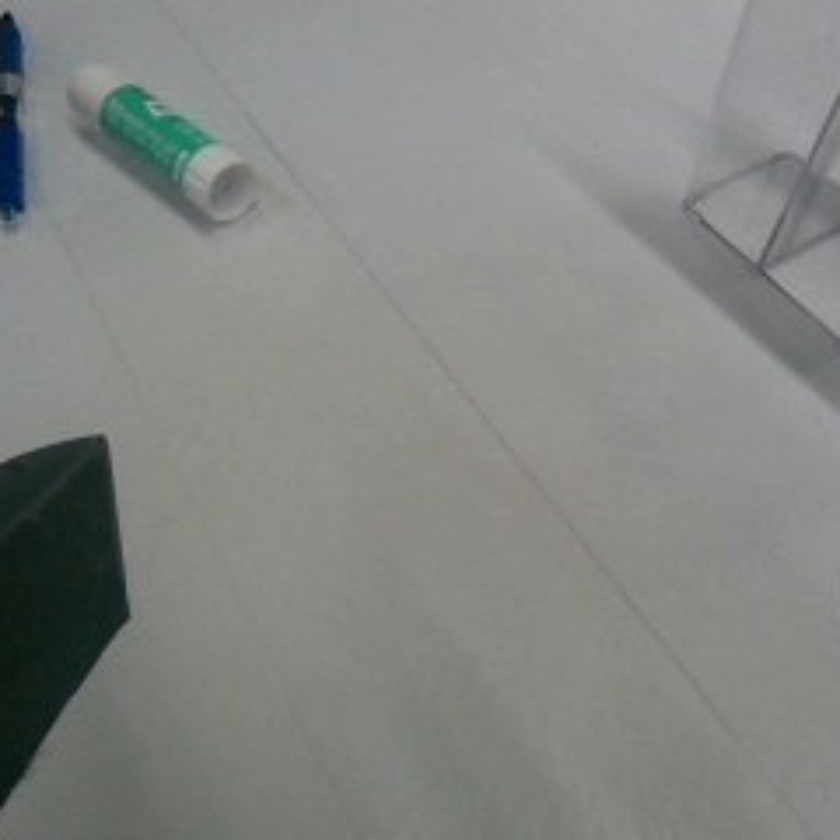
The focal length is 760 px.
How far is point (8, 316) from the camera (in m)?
0.274
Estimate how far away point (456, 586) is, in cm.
21.5
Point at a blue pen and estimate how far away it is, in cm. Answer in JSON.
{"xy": [1, 190], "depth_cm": 29.8}
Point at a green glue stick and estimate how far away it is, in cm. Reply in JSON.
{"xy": [201, 166], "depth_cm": 27.8}
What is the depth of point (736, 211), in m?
0.270
